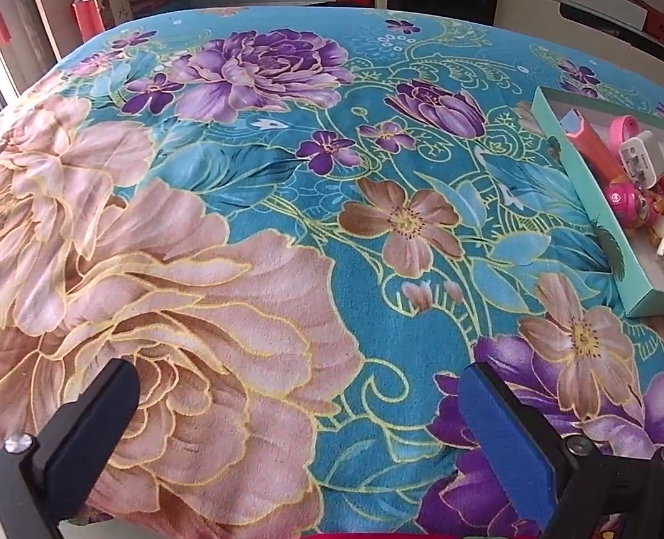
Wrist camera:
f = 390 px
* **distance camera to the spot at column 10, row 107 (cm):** 31.3
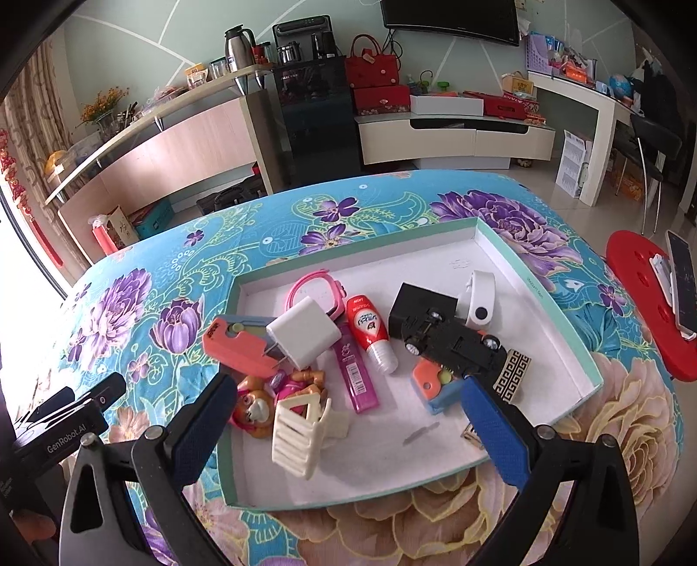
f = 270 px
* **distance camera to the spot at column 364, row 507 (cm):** 14.1
